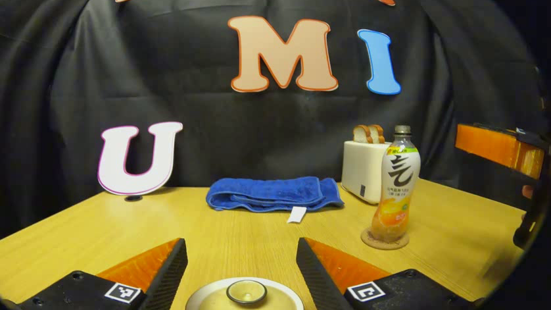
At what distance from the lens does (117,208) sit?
0.399 metres

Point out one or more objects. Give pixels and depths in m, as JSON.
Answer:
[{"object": "toaster", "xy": [364, 171], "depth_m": 0.544}, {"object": "wooden table", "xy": [97, 233], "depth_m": 0.257}, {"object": "towel", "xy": [273, 194], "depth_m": 0.527}]

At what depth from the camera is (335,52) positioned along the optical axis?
67.7cm

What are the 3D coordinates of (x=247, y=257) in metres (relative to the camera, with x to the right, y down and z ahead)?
(-0.036, 0.173, 0.278)

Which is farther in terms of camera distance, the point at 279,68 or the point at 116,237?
the point at 279,68

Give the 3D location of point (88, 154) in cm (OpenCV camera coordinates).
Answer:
(-68.9, 0.1, 55.6)

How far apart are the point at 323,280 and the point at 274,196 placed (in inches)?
16.96

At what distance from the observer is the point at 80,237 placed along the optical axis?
22.1 cm

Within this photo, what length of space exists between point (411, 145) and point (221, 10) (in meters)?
0.785

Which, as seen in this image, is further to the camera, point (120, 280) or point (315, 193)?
point (315, 193)

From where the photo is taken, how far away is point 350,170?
62.9 cm

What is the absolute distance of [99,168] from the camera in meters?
0.529

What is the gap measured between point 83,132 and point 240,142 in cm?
61.7

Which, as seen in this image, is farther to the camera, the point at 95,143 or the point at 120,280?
the point at 95,143

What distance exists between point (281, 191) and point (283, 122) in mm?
289

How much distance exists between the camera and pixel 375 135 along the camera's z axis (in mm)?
582

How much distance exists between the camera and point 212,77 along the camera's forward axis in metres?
0.663

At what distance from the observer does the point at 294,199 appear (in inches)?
20.36
